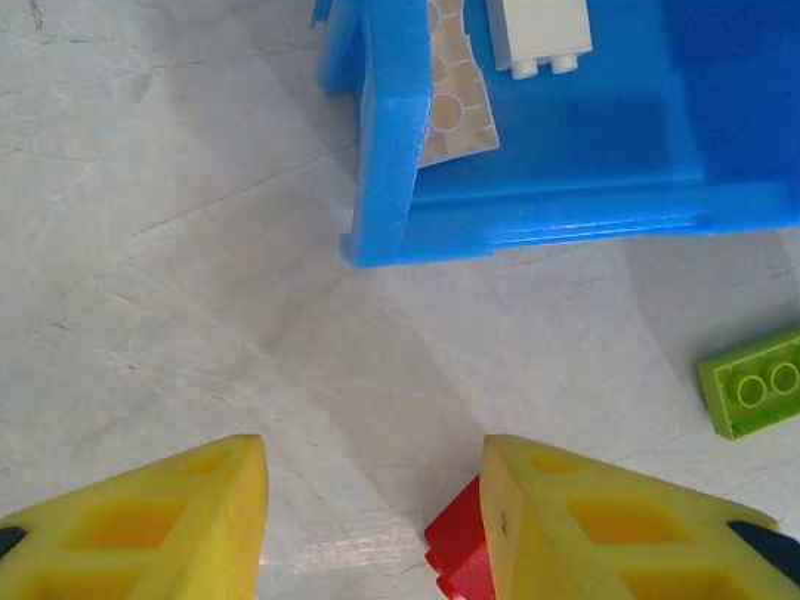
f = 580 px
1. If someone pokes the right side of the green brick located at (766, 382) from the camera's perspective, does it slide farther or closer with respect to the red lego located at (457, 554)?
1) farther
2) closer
2
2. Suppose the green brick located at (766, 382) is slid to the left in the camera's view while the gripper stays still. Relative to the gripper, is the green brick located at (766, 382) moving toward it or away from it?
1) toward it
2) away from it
1
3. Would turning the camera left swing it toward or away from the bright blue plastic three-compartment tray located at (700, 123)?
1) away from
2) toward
1
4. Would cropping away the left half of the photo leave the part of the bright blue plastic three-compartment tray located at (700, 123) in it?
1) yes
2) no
1
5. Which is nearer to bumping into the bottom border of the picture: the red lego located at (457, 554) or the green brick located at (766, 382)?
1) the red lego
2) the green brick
1
